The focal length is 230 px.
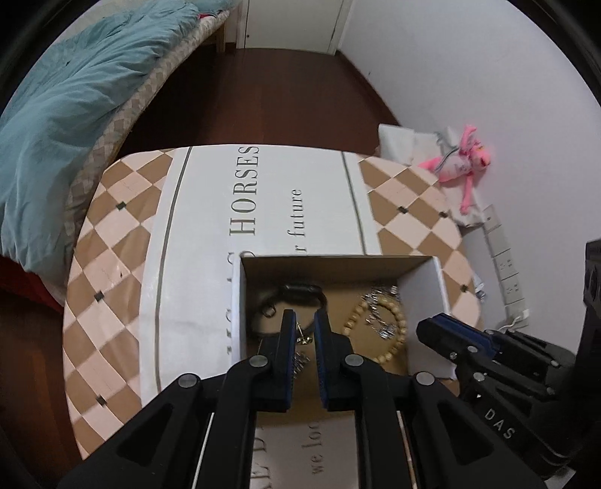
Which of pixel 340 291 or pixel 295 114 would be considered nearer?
pixel 340 291

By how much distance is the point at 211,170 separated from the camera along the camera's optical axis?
267 mm

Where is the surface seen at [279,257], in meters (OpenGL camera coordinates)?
(-0.016, -0.001, -0.165)

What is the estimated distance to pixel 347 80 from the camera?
1342mm

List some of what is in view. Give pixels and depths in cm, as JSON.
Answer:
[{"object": "tablecloth", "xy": [210, 211], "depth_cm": 24.5}, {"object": "earring", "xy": [302, 339], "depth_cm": 20.8}]

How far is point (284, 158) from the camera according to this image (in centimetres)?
29.4

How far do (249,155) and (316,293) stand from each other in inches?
8.14

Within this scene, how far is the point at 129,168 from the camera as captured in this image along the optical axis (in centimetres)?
24.7

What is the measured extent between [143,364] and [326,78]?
1.812m

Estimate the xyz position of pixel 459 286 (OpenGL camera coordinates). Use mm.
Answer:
(220, -44, -267)

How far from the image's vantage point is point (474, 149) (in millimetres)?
552

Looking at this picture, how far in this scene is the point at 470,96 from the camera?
1.776ft

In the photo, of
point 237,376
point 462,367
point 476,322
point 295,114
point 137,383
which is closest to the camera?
point 237,376

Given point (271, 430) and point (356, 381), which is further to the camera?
point (271, 430)

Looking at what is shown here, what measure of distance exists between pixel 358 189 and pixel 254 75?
4.778ft

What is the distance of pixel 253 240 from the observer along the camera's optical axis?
24.0 centimetres

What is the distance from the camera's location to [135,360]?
0.167m

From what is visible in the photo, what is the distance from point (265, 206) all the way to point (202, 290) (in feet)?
0.385
